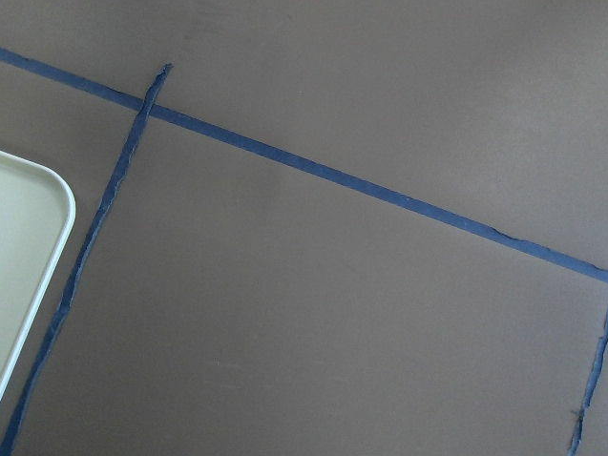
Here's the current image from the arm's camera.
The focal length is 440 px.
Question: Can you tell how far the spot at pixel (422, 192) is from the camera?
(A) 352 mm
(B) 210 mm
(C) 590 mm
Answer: (A)

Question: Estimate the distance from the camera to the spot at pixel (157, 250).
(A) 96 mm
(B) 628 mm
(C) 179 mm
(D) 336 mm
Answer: (D)

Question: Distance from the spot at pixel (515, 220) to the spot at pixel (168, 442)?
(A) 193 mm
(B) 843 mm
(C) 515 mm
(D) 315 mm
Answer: (D)

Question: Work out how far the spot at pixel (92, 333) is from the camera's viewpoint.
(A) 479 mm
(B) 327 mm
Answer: (B)

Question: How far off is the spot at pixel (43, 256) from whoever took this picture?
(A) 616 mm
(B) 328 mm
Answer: (B)

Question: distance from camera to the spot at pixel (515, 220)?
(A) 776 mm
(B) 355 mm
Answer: (B)

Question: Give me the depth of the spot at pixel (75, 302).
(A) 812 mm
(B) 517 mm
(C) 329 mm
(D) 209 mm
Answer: (C)

